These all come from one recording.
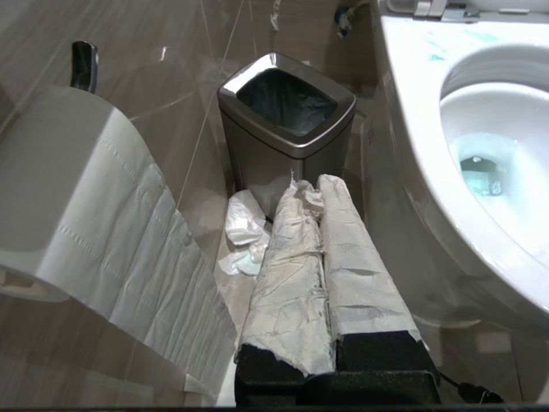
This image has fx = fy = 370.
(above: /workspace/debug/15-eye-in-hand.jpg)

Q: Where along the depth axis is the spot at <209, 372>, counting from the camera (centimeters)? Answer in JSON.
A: {"result_cm": 53.4}
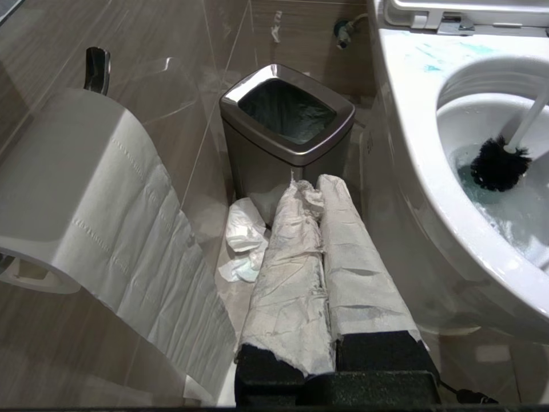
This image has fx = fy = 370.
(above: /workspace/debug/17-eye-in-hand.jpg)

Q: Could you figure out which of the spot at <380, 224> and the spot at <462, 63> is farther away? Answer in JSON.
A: {"result": "spot at <380, 224>"}
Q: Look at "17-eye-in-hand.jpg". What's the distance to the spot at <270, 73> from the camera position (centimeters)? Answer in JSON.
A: {"result_cm": 74.7}
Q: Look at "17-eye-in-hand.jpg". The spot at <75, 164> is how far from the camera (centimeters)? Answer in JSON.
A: {"result_cm": 19.9}
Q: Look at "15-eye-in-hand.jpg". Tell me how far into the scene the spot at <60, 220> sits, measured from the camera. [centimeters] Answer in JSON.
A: {"result_cm": 17.9}
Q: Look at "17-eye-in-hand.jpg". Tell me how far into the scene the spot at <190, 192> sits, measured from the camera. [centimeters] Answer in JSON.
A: {"result_cm": 63.8}
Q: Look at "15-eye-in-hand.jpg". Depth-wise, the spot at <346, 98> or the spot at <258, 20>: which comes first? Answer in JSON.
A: {"result": "spot at <346, 98>"}
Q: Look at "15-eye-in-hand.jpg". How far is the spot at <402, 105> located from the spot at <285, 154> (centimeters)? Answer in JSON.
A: {"result_cm": 22.2}
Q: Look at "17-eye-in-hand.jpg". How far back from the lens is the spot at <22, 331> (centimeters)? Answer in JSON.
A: {"result_cm": 28.3}
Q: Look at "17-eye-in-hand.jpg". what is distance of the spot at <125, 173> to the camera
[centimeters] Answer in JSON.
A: {"result_cm": 22.8}
